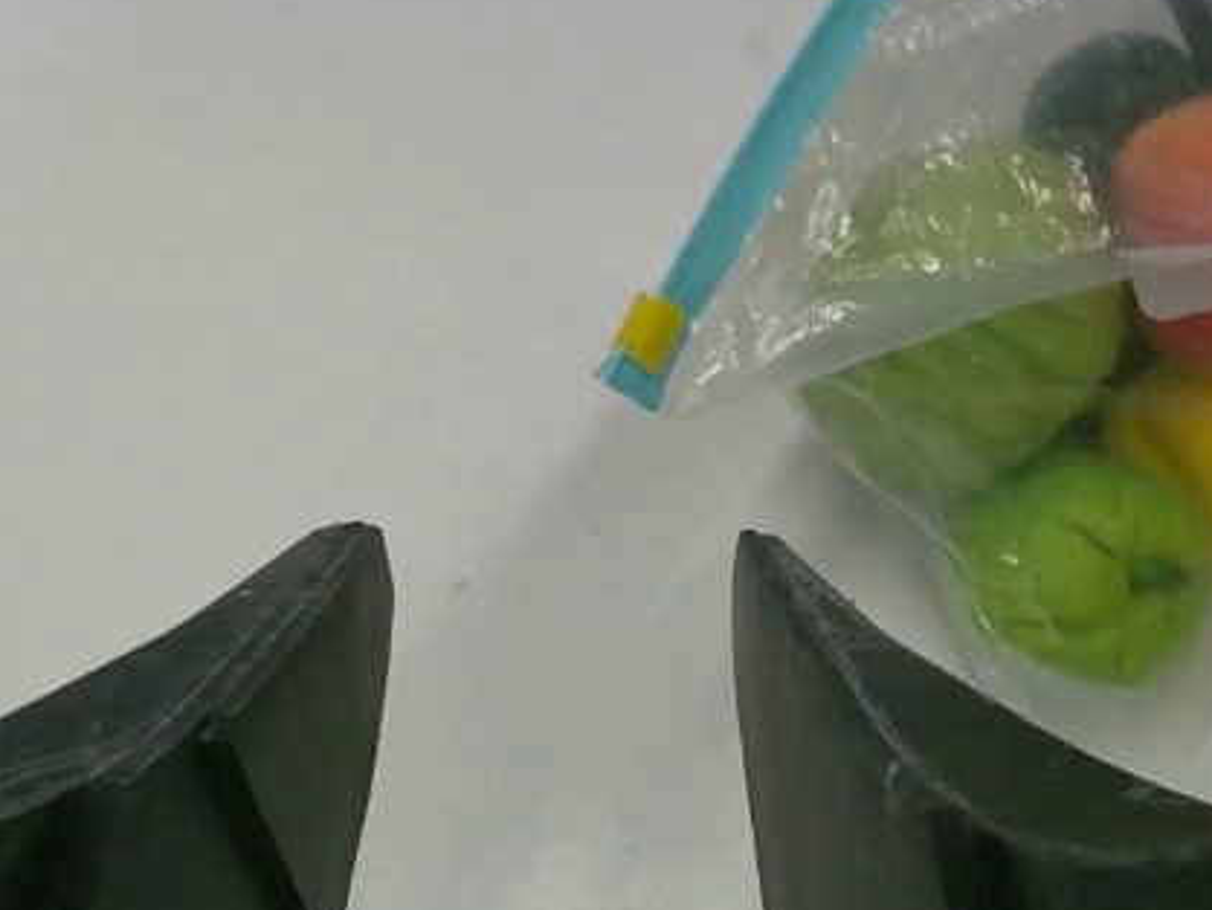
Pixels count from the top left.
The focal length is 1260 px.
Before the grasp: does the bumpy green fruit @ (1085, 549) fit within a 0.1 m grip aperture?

Yes

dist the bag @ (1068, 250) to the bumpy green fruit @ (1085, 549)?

0.086 m

